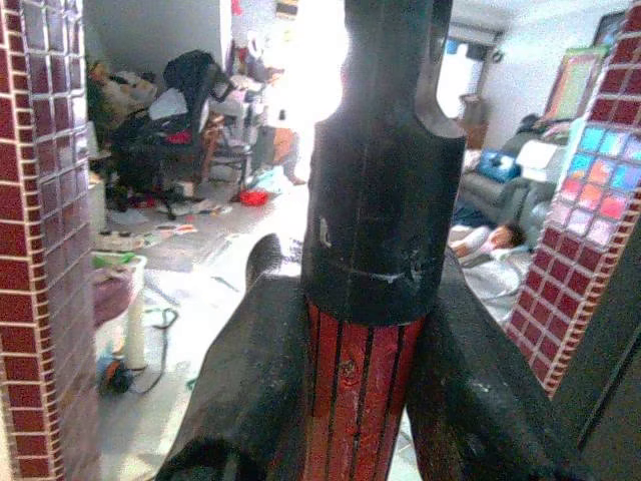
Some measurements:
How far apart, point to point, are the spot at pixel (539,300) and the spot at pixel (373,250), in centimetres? around 91.4 cm
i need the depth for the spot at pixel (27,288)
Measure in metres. around 0.530 m
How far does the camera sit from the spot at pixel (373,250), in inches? around 2.4 in
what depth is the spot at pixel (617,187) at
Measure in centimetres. around 69.5 cm
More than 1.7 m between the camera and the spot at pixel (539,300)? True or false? false
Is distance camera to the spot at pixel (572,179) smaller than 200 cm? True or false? true
